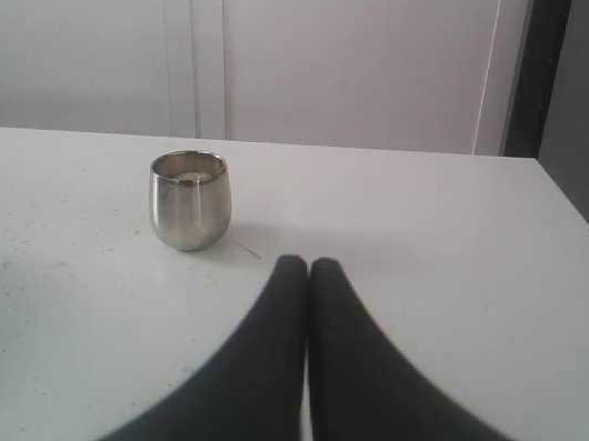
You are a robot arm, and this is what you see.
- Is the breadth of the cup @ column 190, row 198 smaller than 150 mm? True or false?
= true
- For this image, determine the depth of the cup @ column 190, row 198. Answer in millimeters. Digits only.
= 493
